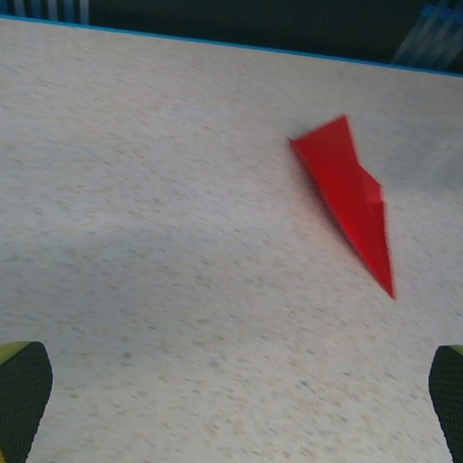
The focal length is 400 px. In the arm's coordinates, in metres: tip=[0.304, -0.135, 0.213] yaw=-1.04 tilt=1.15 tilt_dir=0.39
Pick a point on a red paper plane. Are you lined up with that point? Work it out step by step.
Red paper plane: pixel (352, 194)
Spot straight below the gripper: (144, 460)
Gap right in the picture: about 0.166 m
Gap up in the picture: about 0.234 m
Picture right, in the arm's axes = (cos(yaw), sin(yaw)) = (cos(-1.04), sin(-1.04)) = (0.506, -0.862)
Picture up, in the arm's axes = (-sin(yaw), cos(yaw)) = (0.862, 0.506)
Move = gap right * picture right + gap up * picture up = 0.166 * (0.506, -0.862) + 0.234 * (0.862, 0.506) = (0.286, -0.025) m
New position = tip + move = (0.304, -0.135) + (0.286, -0.025) = (0.590, -0.160) m
Distance to move = sqrt(0.286^2 + (-0.025)^2) = 0.287 m
Lined up (within 0.02 m)? 0.287 >= 0.02, so no
